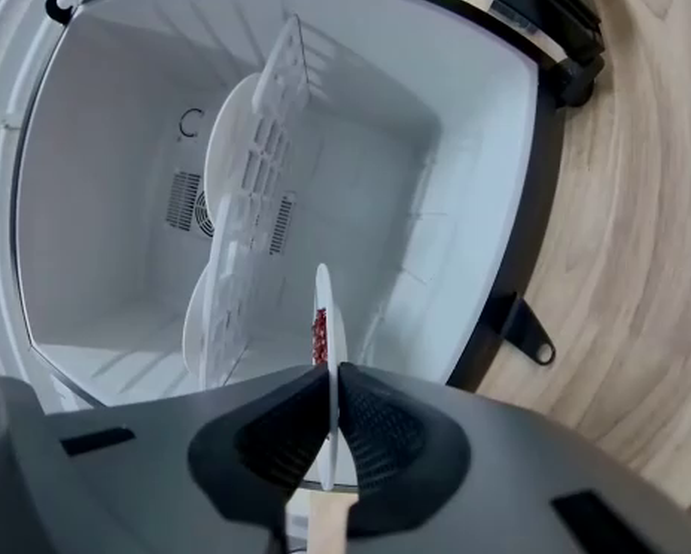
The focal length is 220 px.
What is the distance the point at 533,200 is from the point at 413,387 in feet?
0.443

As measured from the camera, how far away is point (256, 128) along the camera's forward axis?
13.3 centimetres

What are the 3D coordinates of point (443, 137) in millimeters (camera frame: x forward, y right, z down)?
(204, 106, -147)

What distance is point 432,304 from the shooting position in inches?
6.90

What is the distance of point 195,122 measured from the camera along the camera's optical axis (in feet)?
0.829

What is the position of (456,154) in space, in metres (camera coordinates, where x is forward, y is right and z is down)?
(0.175, 0.102, -0.110)

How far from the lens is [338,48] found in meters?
0.129

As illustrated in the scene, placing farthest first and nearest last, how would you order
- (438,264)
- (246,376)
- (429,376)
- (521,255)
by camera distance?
(246,376)
(438,264)
(429,376)
(521,255)

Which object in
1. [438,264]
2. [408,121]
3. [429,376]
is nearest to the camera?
[429,376]

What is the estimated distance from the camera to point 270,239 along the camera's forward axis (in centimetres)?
29.6

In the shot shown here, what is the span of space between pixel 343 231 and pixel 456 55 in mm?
243

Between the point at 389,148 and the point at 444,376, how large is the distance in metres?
0.284

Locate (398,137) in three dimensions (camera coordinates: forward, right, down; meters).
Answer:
(0.270, 0.074, -0.190)

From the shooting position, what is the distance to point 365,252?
1.063ft

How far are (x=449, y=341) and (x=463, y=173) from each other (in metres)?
0.133

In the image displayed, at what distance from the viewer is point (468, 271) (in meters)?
0.141

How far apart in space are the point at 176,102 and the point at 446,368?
0.472 meters

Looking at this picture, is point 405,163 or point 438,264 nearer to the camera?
point 438,264

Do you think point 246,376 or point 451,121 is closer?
point 451,121

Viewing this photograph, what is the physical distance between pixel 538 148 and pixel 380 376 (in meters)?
0.166

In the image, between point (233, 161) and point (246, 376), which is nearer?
point (233, 161)

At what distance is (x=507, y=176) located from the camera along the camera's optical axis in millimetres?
116

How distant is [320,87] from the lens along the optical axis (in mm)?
193
